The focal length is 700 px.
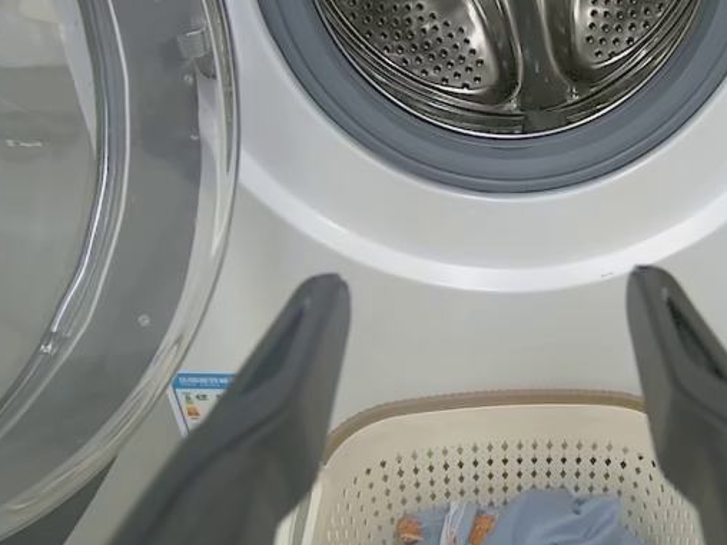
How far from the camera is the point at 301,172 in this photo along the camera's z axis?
510 mm

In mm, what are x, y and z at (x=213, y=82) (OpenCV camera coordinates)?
(-65, -84, 320)

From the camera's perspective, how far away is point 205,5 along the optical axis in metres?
0.302

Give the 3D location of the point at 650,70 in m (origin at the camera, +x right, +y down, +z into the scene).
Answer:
(0.197, -0.138, 0.450)

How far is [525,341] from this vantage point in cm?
55.9

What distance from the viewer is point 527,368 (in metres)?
0.576

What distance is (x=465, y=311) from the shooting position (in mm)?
548

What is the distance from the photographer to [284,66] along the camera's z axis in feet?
1.523

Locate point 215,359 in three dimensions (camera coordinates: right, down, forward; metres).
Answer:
(-0.112, 0.067, 0.605)

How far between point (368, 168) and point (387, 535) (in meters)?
0.296

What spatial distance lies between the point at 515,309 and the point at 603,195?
0.113 metres

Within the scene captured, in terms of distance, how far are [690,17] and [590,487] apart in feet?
1.254

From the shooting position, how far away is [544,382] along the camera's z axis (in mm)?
582

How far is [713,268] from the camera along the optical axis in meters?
0.494

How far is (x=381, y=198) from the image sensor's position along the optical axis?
516mm
